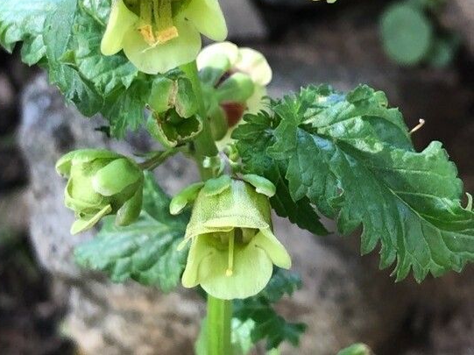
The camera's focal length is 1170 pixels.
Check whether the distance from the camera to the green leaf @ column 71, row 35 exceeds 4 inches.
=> Yes.
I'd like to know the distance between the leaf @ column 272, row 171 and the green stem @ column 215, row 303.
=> 1.3 inches.
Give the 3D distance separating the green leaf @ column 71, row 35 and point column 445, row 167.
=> 2.3 inches.
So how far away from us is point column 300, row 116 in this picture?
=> 7.1 inches.
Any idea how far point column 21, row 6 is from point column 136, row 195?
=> 1.5 inches.
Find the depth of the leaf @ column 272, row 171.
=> 7.1 inches.
